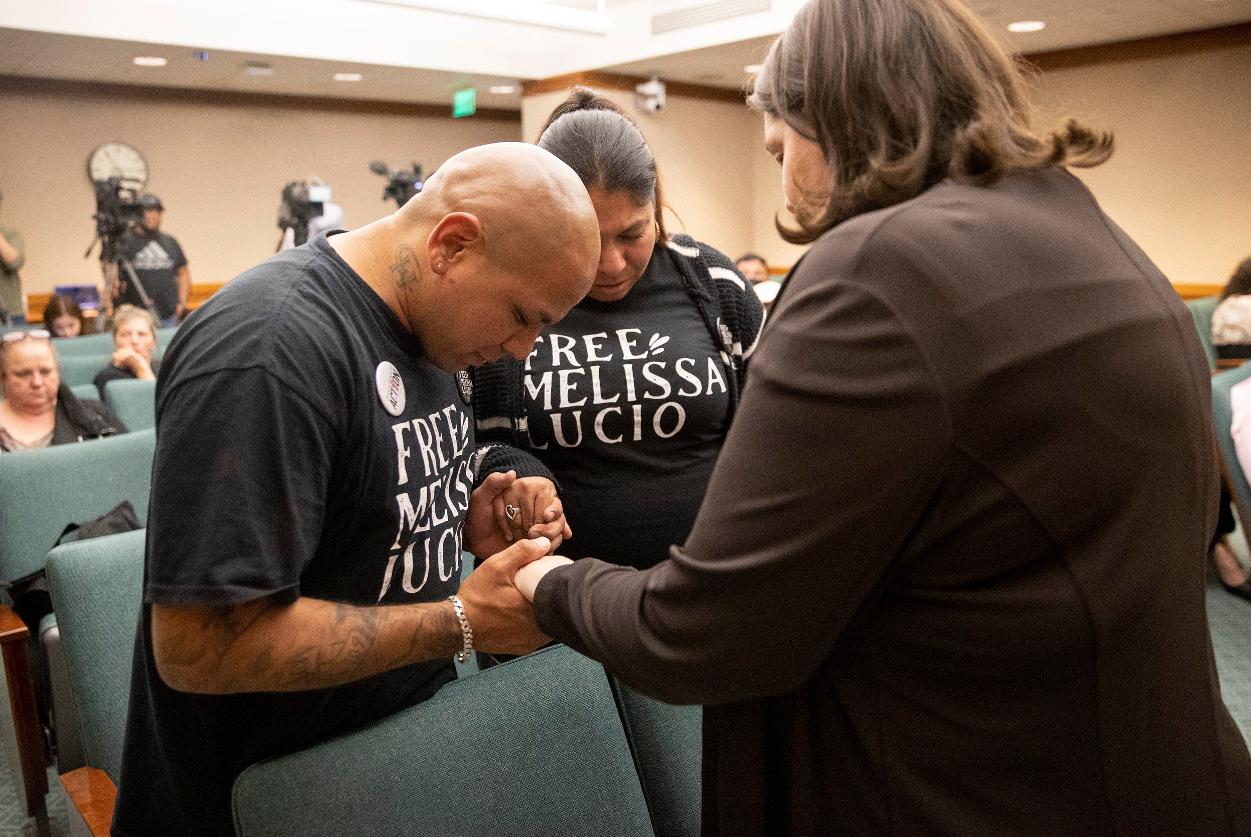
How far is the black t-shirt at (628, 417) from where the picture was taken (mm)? 1859 millimeters
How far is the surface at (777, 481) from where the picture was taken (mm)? 1071 millimeters
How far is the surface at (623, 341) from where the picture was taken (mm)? 1886 millimeters
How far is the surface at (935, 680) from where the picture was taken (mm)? 1119 millimeters
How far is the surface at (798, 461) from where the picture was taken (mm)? 1064 millimeters
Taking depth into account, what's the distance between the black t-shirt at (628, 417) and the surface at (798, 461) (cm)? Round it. 81 centimeters
